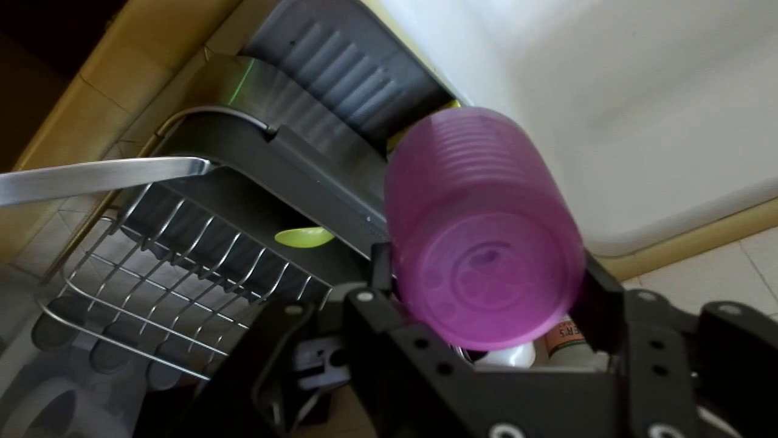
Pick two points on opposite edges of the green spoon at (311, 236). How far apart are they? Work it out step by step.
Real size ≈ 3.8 cm
Edges: (276, 241), (333, 234)
Size in the image = √((333 − 276)² + (241 − 234)²) = 57 px
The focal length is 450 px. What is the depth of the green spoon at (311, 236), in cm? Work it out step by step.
Distance from the camera = focal length × real size ÷ size in the image = 450 × 3.8 ÷ 57 = 30.0 cm
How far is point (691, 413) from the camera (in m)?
0.073
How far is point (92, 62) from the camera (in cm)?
37.5
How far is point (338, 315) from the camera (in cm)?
12.2
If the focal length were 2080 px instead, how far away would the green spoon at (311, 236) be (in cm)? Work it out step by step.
Distance from the camera = focal length × real size ÷ size in the image = 2080 × 3.8 ÷ 57 = 138.7 cm
